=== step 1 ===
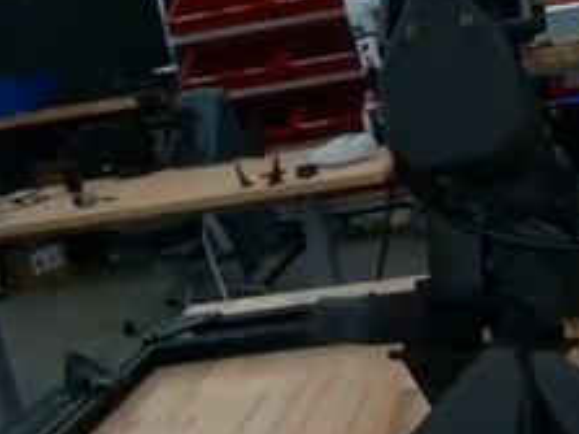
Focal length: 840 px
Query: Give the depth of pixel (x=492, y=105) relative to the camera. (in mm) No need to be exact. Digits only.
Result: 350
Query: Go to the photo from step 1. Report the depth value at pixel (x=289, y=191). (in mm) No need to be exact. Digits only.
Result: 2545
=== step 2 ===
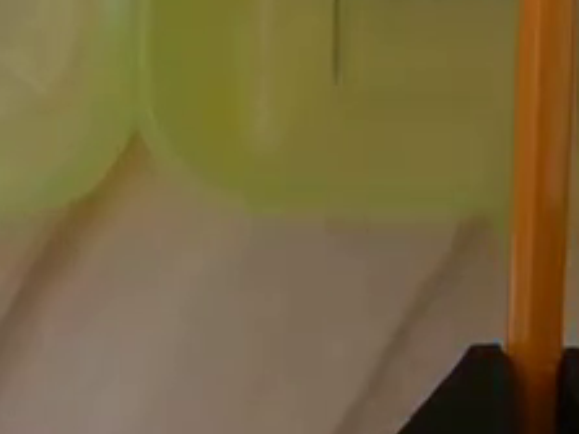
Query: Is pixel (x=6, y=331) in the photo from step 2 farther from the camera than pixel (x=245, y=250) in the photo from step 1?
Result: No
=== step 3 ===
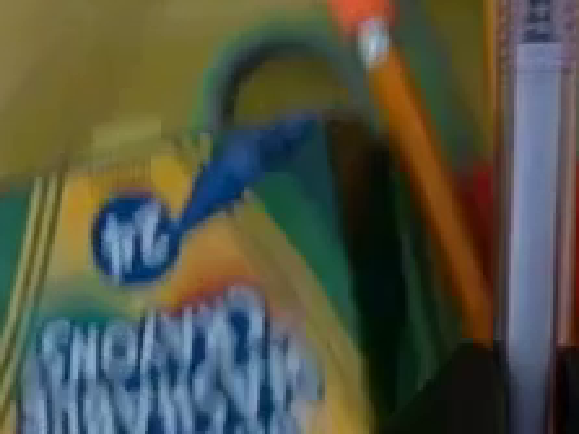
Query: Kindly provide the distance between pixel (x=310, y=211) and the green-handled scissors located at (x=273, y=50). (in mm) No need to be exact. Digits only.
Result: 58
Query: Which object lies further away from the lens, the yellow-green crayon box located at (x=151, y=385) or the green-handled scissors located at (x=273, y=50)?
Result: green-handled scissors
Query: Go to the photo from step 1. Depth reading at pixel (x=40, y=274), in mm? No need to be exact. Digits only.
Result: 5499
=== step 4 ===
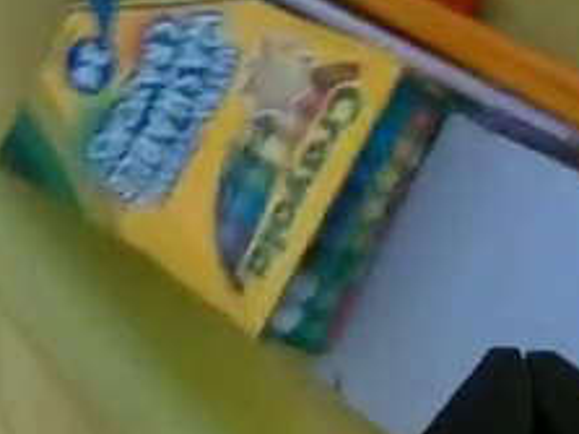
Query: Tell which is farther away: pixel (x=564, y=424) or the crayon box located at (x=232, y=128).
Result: crayon box located at (x=232, y=128)
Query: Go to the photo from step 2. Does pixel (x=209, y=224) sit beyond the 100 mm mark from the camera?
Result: Yes
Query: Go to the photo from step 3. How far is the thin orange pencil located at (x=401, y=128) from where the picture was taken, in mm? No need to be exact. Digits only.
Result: 144
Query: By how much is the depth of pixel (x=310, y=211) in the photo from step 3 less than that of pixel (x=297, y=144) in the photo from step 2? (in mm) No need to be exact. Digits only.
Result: 56
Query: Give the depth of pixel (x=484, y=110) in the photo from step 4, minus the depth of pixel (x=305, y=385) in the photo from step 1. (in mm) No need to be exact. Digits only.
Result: -521
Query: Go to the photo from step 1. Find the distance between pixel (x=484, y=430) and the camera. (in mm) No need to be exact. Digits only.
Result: 79
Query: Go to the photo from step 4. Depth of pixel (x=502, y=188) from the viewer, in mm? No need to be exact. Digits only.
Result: 204
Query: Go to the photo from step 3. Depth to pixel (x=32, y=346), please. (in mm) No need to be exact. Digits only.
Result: 142
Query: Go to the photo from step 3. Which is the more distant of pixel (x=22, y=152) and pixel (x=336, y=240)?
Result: pixel (x=22, y=152)
